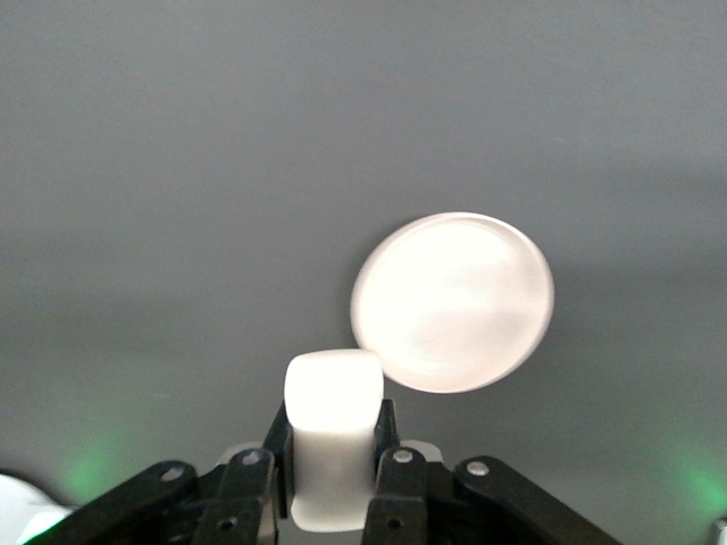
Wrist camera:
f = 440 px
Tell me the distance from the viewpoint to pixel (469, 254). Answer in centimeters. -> 43.9 cm
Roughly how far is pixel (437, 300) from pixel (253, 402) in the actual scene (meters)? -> 0.239 m
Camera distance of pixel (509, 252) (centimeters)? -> 43.7 cm
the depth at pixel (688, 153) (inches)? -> 16.8 in
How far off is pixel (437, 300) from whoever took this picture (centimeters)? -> 45.5 cm
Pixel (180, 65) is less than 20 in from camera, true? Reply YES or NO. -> YES
